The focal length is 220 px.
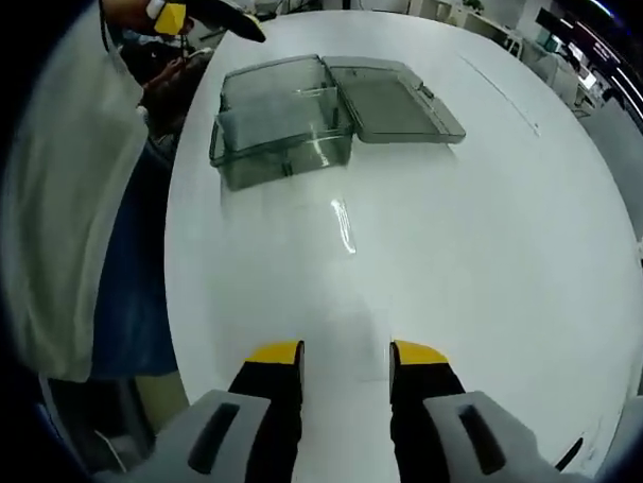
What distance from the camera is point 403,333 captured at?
145 millimetres

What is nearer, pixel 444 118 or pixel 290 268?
pixel 290 268

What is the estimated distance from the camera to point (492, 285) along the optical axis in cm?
15.2

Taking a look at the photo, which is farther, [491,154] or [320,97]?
[491,154]

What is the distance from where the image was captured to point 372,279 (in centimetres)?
16.1

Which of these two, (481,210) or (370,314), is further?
(481,210)

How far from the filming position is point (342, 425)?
12.3cm

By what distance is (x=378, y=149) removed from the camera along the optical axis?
0.667 ft

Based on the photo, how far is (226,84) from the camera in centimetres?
20.2

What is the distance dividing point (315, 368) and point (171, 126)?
119.6 centimetres

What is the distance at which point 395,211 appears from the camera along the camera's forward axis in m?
0.179

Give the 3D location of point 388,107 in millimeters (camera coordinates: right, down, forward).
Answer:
(71, -148, 207)

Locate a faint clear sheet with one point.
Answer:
[346,326]

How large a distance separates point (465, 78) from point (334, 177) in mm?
373

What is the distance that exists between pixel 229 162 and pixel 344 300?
133 millimetres

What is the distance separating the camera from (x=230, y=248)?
17.4cm

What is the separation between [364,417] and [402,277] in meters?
0.113

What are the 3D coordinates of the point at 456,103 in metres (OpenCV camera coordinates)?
(0.193, -0.205, 0.237)
